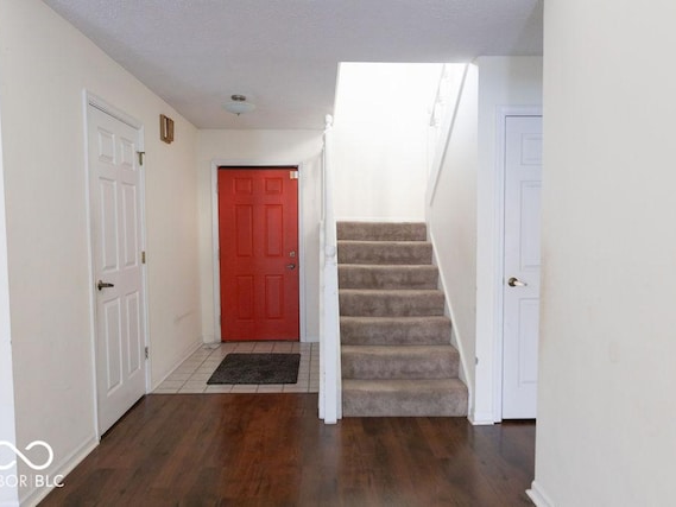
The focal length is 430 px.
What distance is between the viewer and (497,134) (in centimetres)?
271

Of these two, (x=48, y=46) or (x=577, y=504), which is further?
(x=48, y=46)

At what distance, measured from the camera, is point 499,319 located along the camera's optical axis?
2759 millimetres

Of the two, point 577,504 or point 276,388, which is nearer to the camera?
point 577,504

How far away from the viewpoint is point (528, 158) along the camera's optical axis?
2737 millimetres

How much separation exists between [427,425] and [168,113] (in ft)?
10.5

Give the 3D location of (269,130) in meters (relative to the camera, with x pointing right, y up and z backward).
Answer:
(-0.74, 1.32, -4.62)

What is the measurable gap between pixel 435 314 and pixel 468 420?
2.92 feet

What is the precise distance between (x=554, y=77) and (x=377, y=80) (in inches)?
126

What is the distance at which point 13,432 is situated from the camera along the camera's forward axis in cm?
181

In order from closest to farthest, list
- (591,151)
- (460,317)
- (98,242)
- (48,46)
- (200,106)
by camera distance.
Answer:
(591,151) < (48,46) < (98,242) < (460,317) < (200,106)

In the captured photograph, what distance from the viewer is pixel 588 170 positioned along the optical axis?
5.17ft

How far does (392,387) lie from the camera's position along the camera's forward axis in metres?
2.92

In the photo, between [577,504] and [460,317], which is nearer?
[577,504]

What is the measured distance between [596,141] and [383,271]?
233cm

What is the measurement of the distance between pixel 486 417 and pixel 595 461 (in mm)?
1269

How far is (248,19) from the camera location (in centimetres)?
218

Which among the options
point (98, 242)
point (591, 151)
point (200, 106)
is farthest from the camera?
point (200, 106)

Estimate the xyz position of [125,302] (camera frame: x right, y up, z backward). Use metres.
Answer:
(-1.43, -0.33, -2.91)

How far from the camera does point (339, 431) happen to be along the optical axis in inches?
104

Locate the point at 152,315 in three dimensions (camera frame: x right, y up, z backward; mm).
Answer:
(-1441, -480, -3357)

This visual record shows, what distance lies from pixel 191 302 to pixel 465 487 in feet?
10.4

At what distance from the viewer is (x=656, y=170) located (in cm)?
123
